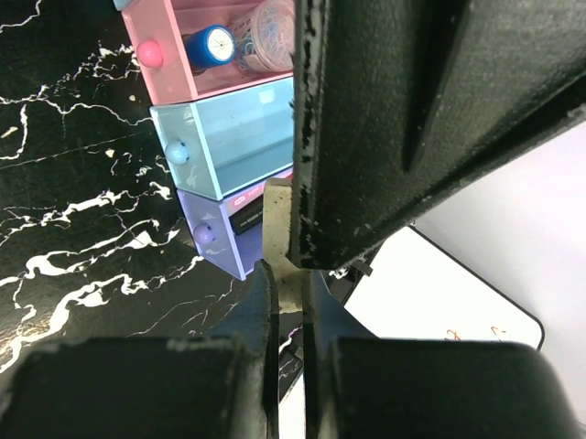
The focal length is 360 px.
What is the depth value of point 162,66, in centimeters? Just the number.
26.6
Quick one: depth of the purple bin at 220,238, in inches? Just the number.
12.1
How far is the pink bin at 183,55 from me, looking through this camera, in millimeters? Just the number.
240
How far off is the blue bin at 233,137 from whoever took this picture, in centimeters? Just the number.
35.9
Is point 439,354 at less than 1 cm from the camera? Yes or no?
No.
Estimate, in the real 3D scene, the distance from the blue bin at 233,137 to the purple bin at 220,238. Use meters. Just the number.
0.112
